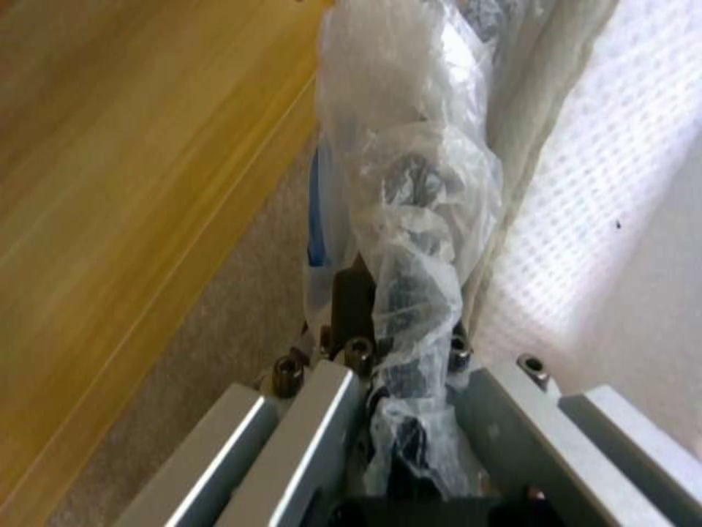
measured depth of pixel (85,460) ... 37 cm
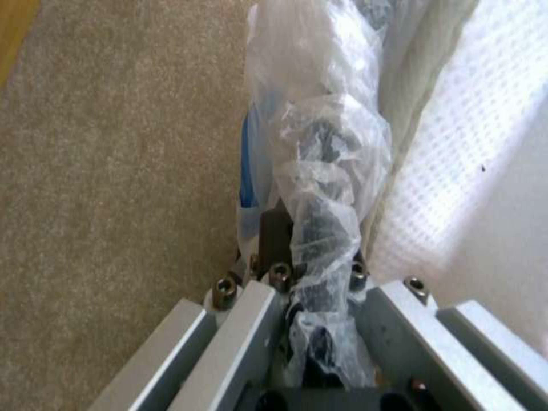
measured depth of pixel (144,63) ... 37 cm
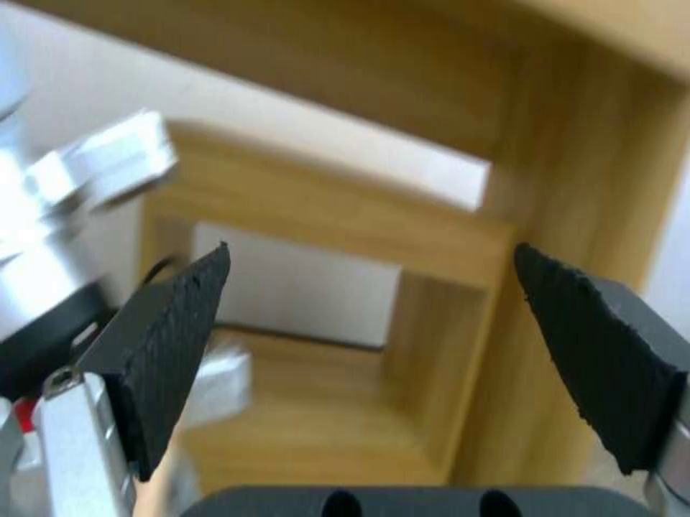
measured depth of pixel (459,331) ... 68 cm
